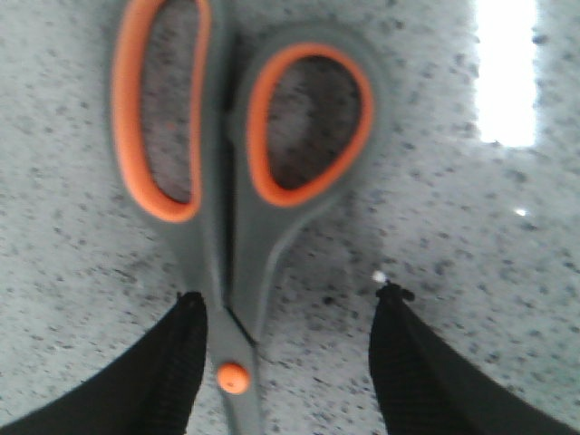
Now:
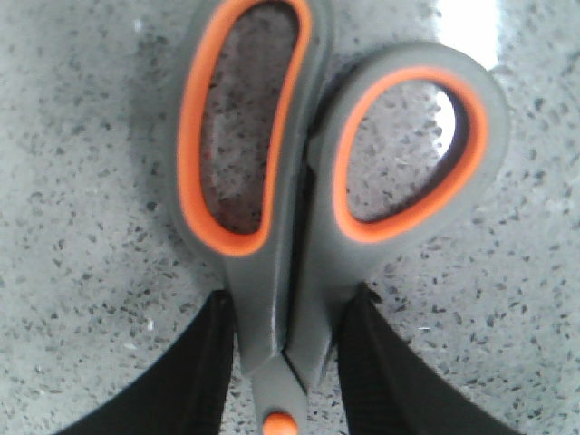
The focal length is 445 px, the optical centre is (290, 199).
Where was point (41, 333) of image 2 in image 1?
[51, 295]
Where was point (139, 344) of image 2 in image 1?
[132, 302]
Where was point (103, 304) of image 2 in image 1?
[99, 267]
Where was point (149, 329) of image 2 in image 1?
[140, 288]
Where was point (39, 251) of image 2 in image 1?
[42, 220]
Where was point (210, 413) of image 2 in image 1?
on the gripper
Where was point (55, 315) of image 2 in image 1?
[61, 278]
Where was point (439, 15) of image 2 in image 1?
out of view
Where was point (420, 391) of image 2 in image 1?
on the gripper
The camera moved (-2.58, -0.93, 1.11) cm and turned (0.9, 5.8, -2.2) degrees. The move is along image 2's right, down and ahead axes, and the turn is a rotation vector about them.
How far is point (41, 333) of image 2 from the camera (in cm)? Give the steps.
In image 1: (51, 295)
Lens distortion: small
Corrected for the turn = (51, 295) rotated by (-0.9, -5.8, 2.2) degrees = (-16, 298)
Shift in x = -16 - 41 = -57 px
Pixels from centre = -16 - 290 = -306 px
Depth = (focal length * move right - pixels from centre * move ahead) / shift = (445 * (-2.58) - (-306) * 1.11) / (-57) = (-1148.1 - (-339.66)) / (-57) = -808.44 / (-57) = 14.2 cm
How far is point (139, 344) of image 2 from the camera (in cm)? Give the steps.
In image 1: (132, 302)
Lens distortion: small
Corrected for the turn = (132, 302) rotated by (-0.9, -5.8, 2.2) degrees = (74, 307)
Shift in x = 74 - 139 = -65 px
Pixels from centre = 74 - 290 = -216 px
Depth = (focal length * move right - pixels from centre * move ahead) / shift = (445 * (-2.58) - (-216) * 1.11) / (-65) = (-1148.1 - (-239.76)) / (-65) = -908.34 / (-65) = 14.0 cm
